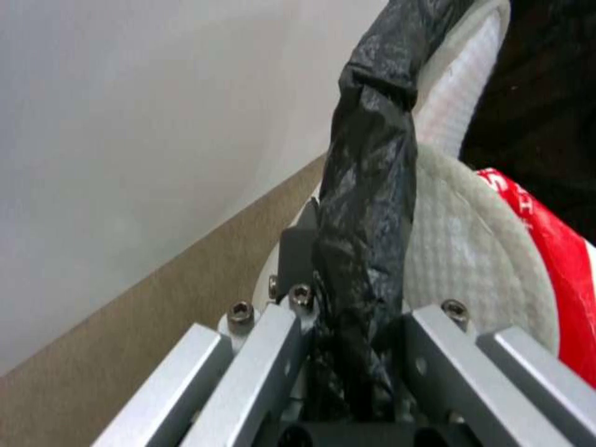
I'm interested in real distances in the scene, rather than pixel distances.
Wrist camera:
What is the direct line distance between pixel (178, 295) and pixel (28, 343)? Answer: approx. 17.1cm
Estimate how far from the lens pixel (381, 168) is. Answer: approx. 9.8cm
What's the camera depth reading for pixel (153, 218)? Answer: approx. 40.6cm
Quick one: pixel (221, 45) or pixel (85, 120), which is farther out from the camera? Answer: pixel (221, 45)
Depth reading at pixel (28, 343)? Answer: approx. 35.4cm
